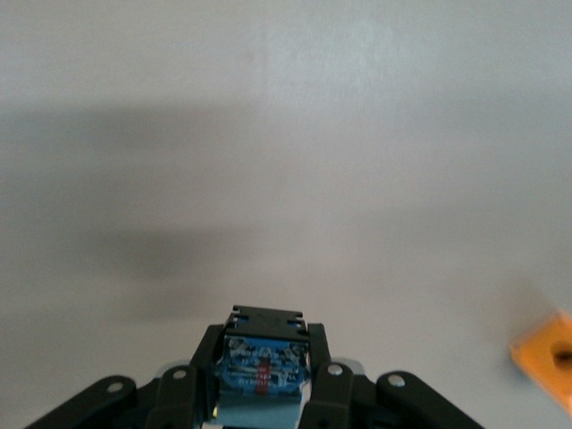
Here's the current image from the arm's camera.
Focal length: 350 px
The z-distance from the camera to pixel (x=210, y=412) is 0.13 meters.
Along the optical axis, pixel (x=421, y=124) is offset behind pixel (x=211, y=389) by 0.15 meters.
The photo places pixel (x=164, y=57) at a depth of 0.24 meters.
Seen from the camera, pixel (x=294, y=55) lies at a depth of 0.25 meters.
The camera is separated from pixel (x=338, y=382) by 0.11 meters.
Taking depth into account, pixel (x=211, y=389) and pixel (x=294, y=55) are 0.22 meters apart.
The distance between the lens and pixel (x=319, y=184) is 0.29 meters.
